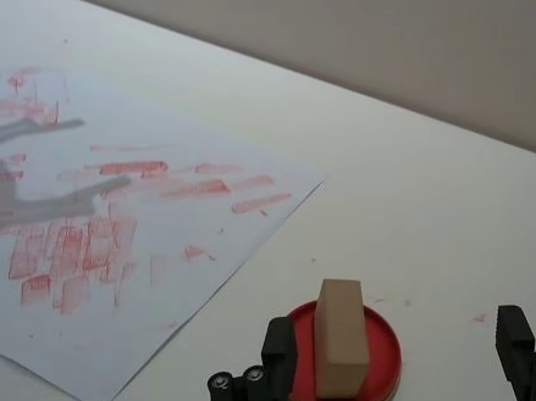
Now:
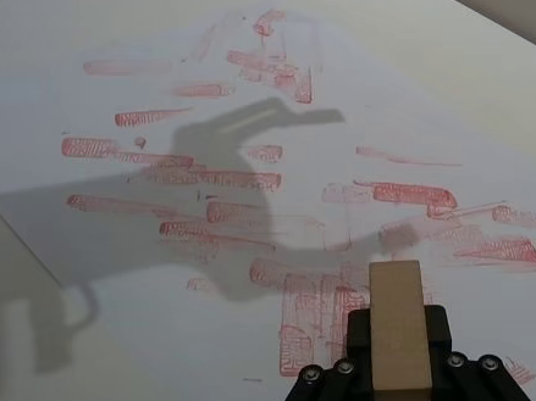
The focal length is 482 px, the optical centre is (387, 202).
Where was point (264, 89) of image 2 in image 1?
[14, 120]
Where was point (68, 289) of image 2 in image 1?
out of view
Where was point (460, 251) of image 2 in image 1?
[163, 193]
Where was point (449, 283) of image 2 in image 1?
[151, 211]
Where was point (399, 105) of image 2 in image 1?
[130, 116]
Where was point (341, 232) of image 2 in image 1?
[70, 196]
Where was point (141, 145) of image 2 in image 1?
out of view
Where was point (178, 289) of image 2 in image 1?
out of view
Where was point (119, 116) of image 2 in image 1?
out of view
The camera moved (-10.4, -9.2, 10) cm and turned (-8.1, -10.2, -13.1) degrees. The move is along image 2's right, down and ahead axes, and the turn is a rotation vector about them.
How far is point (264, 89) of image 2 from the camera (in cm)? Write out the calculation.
Match in image 1: (14, 120)
Lens distortion: small
Without the rotation = (14, 120) rotated by (8.1, 10.2, 13.1) degrees = (155, -8)
Shift in x = 155 - 264 = -109 px
Pixels from centre = 155 - 387 = -232 px
Depth = (focal length * move right - pixels from centre * move ahead) / shift = (482 * (-10.4) - (-232) * 10) / (-109) = (-5012.8 - (-2320)) / (-109) = -2692.8 / (-109) = 24.7 cm
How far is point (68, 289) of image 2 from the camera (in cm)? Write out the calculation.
Match in image 1: out of view, so can't triangulate
Depth: about 17.5 cm
